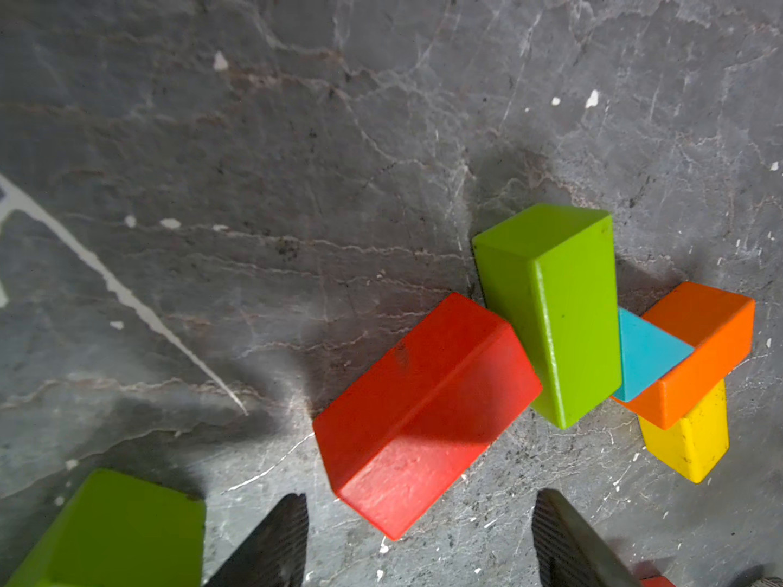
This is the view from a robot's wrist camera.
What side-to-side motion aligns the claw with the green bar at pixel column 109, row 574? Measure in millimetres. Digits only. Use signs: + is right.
-63
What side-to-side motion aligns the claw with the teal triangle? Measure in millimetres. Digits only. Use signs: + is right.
81
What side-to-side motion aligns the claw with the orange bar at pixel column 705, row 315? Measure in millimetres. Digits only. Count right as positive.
121
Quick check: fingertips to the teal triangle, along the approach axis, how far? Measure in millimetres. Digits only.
47
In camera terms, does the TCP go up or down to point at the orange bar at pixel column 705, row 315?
up
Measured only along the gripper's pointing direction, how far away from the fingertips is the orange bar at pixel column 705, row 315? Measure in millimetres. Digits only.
76
